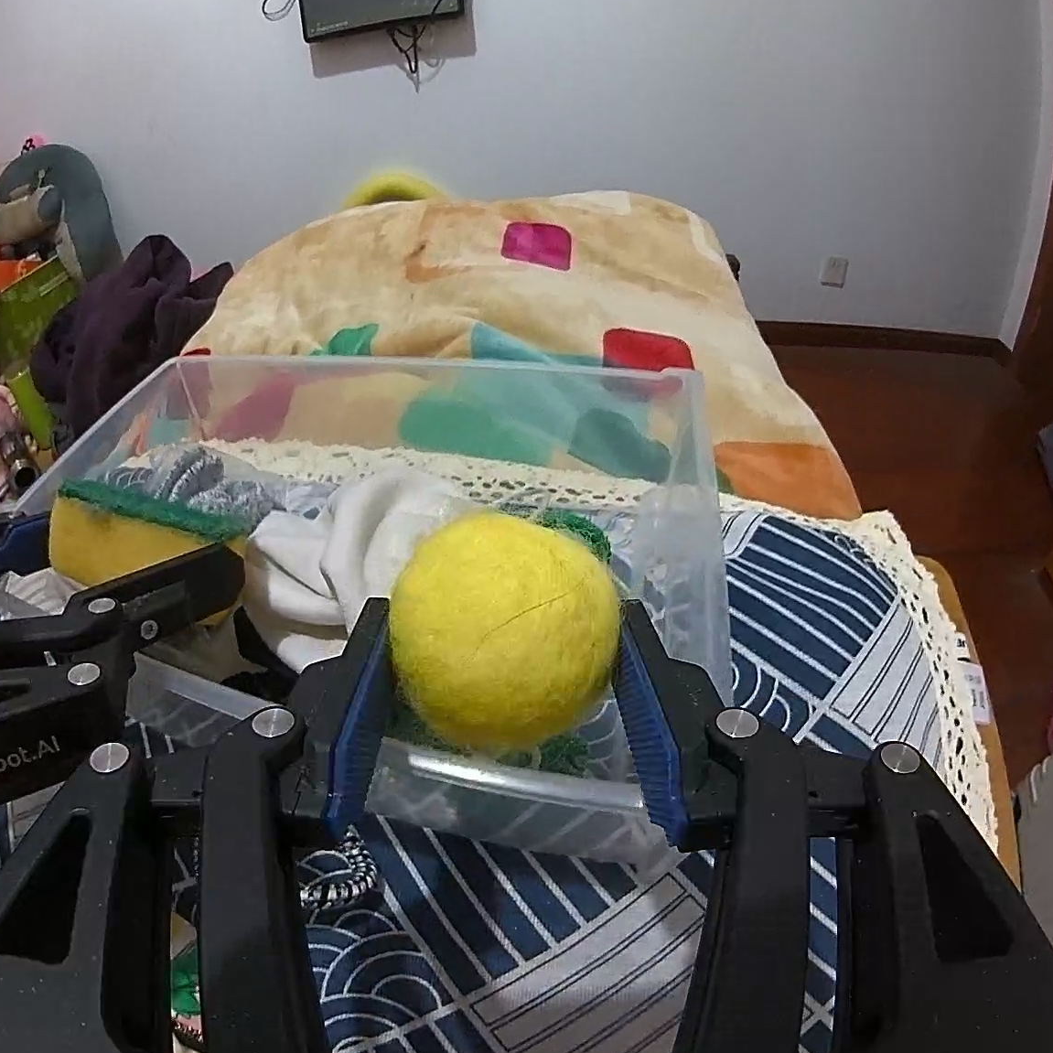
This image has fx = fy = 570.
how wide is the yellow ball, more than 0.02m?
yes
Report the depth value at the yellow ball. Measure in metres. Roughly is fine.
0.10
